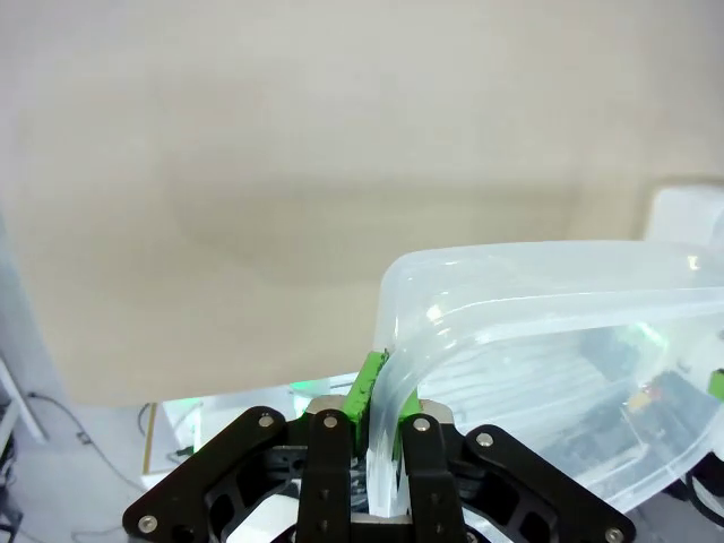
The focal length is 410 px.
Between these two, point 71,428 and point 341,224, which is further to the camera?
point 71,428

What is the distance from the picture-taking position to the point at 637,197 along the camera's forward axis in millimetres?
406

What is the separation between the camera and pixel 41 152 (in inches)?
9.29

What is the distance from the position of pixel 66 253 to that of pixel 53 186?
58 millimetres

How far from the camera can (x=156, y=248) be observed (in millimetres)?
299

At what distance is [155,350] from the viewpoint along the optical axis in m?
0.34

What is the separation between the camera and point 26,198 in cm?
24.7

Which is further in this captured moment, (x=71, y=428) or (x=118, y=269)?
(x=71, y=428)

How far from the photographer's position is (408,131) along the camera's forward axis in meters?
0.31

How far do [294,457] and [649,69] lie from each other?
0.50 m

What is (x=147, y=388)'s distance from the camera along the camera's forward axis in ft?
1.16

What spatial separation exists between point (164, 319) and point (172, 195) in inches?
4.37

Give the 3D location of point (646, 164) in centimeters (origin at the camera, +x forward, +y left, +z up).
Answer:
(38.9, -33.5, 13.3)

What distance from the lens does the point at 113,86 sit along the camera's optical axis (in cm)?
23.5

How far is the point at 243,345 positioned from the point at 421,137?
237 mm

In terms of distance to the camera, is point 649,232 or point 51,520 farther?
point 51,520

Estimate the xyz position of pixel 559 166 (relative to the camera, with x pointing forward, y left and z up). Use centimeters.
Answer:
(35.9, -19.3, 10.8)

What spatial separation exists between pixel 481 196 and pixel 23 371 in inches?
64.52

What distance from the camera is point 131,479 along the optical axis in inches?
57.78

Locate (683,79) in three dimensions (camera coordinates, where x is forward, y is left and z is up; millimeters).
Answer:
(350, -399, 245)

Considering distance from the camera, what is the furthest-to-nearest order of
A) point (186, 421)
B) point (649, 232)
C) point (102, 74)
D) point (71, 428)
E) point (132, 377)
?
point (71, 428), point (186, 421), point (649, 232), point (132, 377), point (102, 74)

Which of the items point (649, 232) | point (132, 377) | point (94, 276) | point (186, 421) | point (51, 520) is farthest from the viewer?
point (51, 520)

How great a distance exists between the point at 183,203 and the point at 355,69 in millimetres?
164
